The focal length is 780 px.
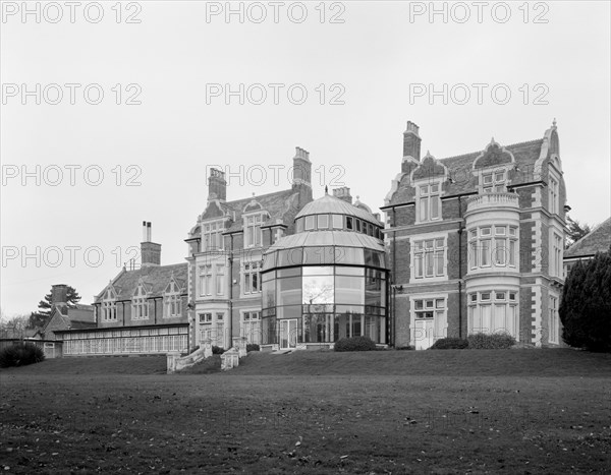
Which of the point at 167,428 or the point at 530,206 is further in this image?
the point at 530,206

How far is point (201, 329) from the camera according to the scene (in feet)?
173

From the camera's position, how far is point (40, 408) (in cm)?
1795

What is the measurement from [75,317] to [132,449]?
62.6m

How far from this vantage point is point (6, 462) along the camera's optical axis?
42.8ft

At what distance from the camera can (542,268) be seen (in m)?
39.3

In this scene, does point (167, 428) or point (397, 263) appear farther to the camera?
point (397, 263)

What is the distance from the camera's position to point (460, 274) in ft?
135

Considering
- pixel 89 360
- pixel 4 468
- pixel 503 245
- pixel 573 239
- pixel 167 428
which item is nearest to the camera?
pixel 4 468

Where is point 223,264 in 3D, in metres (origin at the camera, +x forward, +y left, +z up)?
(53.16, 5.57, -1.87)

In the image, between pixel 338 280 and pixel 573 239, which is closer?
pixel 338 280

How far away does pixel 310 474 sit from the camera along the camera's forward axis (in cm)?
1302

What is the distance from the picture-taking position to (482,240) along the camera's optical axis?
130ft

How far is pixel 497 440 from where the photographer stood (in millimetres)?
14797

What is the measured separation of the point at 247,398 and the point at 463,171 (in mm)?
27189

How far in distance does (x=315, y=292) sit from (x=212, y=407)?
25.8 meters

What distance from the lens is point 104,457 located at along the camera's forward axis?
45.3 ft

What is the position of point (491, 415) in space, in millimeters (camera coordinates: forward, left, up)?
(17062, -4052, -3886)

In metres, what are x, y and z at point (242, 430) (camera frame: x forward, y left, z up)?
(15.85, 1.27, -3.92)

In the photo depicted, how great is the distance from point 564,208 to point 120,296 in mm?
38262

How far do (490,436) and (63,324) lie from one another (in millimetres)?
63068

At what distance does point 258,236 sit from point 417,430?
123ft

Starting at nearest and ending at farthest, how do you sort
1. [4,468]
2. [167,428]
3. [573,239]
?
[4,468] < [167,428] < [573,239]
